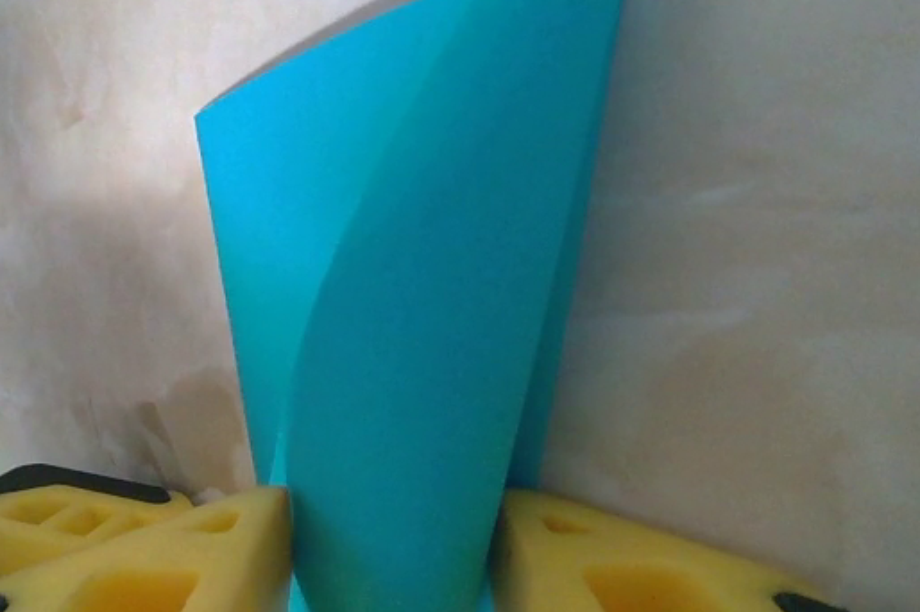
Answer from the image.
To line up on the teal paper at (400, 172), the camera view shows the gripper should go up.
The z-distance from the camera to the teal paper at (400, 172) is 7.5 cm.
